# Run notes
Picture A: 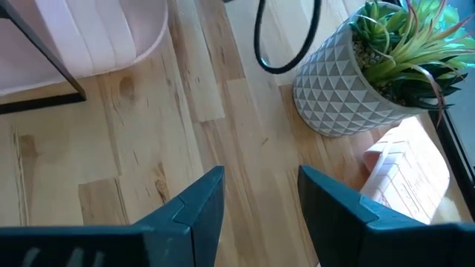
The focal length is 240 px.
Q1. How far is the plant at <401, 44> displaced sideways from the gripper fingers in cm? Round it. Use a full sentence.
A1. The sideways correction needed to align the end effector with the plant at <401, 44> is 13cm to the right.

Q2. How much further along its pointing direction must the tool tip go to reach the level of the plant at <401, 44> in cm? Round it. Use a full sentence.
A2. Along the tool axis, the plant at <401, 44> sits beyond the tool tip by 13cm.

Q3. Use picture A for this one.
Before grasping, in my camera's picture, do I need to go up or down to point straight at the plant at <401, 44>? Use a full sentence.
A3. In the wrist camera image, pointing straight at the plant at <401, 44> requires the gripper to move up.

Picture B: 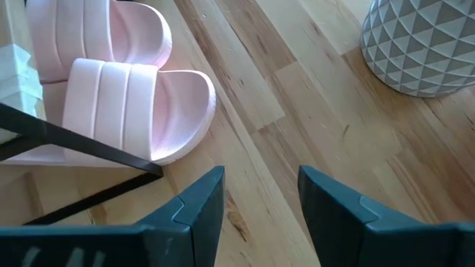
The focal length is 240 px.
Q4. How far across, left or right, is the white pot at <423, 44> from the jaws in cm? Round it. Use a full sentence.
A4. Measured left/right from the fingertips, the white pot at <423, 44> sits 13cm to the right.

